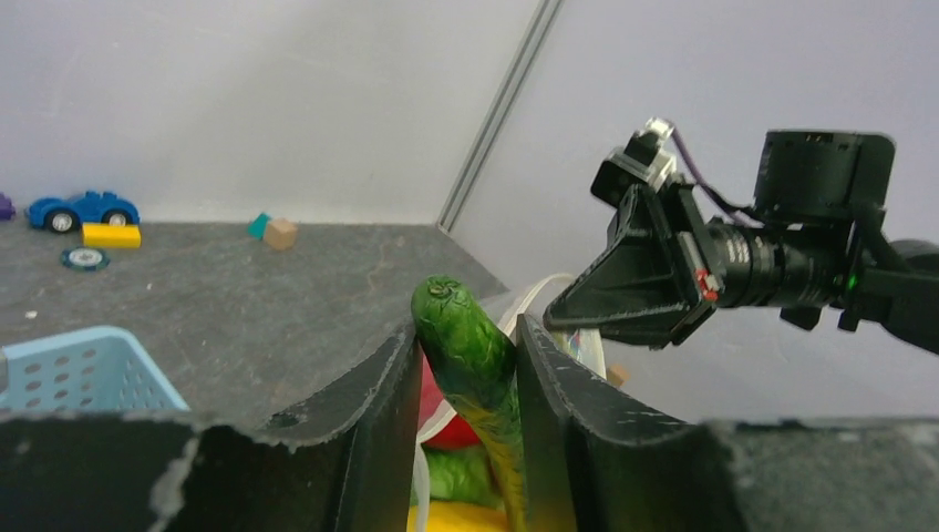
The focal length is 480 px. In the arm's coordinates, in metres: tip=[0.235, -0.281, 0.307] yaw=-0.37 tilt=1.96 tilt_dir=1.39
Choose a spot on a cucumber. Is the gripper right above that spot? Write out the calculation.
Cucumber: at (467, 348)
Where the gripper would land: below the image
Gap right in the image ≈ -0.003 m
Gap up in the image ≈ -0.019 m (measured parallel to the ground, though from here the point appears above the landing spot)
Image right, in the arm's axes = (cos(yaw), sin(yaw)) = (cos(-0.37), sin(-0.37)) = (0.932, -0.362)
Image up, in the arm's axes = (-sin(yaw), cos(yaw)) = (0.362, 0.932)
Move = gap right × image right + gap up × image up = -0.003 × (0.932, -0.362) + (-0.019) × (0.362, 0.932) = (-0.010, -0.017) m
New position = tip + move = (0.235, -0.281) + (-0.010, -0.017) = (0.225, -0.298) m
Distance to move = √((-0.010)² + (-0.017)²) = 0.01972 m
Lined up (within 0.02 m)? 0.01972 < 0.02, so yes
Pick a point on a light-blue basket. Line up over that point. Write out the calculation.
Light-blue basket: at (86, 370)
Where the gripper would land: below the image
Gap right in the image ≈ -0.195 m
Gap up in the image ≈ 0.145 m
Image right, in the arm's axes = (cos(yaw), sin(yaw)) = (cos(-0.37), sin(-0.37)) = (0.932, -0.362)
Image up, in the arm's axes = (-sin(yaw), cos(yaw)) = (0.362, 0.932)
Move = gap right × image right + gap up × image up = -0.195 × (0.932, -0.362) + 0.145 × (0.362, 0.932) = (-0.129, 0.206) m
New position = tip + move = (0.235, -0.281) + (-0.129, 0.206) = (0.106, -0.075) m
Distance to move = √((-0.129)² + 0.206²) = 0.243 m
Already lined up (within 0.02 m)? 0.243 ≥ 0.02, so no
